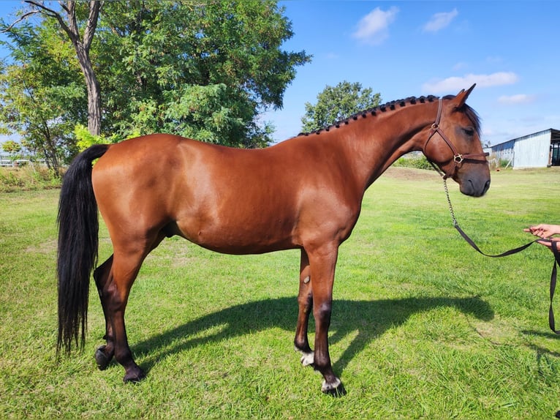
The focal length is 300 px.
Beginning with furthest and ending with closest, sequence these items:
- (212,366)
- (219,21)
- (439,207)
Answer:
(219,21)
(439,207)
(212,366)

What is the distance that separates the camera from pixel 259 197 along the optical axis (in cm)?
269

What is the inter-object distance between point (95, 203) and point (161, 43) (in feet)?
50.1

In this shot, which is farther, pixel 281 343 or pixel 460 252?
pixel 460 252

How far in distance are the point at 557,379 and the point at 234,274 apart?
14.3ft

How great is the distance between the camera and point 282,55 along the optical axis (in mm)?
22719

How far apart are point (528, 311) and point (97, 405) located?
16.8ft

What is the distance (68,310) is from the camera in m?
2.71

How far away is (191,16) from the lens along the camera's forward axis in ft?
54.5

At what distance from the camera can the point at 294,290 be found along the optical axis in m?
4.96

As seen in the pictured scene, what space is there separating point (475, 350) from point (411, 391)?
113 centimetres

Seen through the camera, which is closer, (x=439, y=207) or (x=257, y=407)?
(x=257, y=407)

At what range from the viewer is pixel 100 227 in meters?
8.80

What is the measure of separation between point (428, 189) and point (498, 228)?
45.9ft

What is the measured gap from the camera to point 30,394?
2.52 meters

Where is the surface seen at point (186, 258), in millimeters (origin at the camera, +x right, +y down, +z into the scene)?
(-1961, 1023, 6398)

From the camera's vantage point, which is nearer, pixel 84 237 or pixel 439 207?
pixel 84 237

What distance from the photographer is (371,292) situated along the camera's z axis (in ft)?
16.0

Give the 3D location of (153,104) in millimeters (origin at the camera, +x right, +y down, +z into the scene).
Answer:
(-6555, -5491, 15812)

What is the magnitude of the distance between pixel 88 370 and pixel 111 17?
20.0m

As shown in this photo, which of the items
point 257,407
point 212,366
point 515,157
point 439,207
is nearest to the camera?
point 257,407

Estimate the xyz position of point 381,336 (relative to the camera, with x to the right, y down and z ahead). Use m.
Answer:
(1.19, 1.49, 3.56)

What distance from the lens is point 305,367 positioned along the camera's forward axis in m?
3.04
